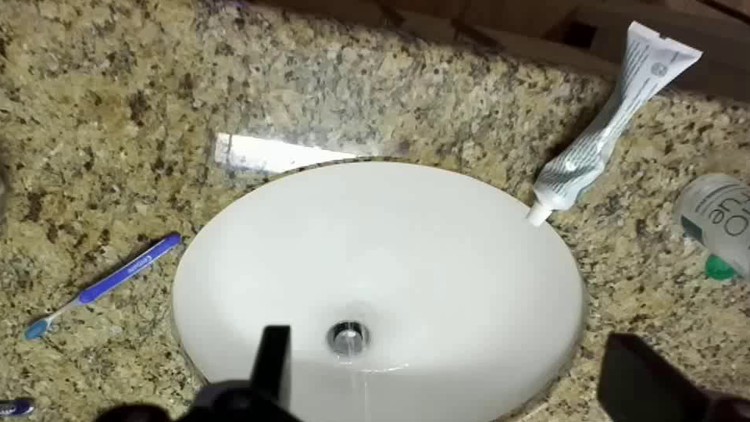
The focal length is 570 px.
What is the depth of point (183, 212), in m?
0.498
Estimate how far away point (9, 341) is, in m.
0.559
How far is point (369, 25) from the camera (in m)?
0.432
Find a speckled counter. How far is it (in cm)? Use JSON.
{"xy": [104, 94], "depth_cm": 44.6}
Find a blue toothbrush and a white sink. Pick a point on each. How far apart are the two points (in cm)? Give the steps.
Blue toothbrush: pixel (128, 270), depth: about 51.0 cm
White sink: pixel (378, 235), depth: about 52.0 cm
Offset across the image: about 22.5 cm
Depth offset = 52.0 - 51.0 = 1.0 cm
Distance = sqrt(offset across the image^2 + depth offset^2) = sqrt(22.5^2 + 1.0^2) = 22.5 cm
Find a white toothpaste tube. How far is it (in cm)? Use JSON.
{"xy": [607, 129], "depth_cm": 44.8}
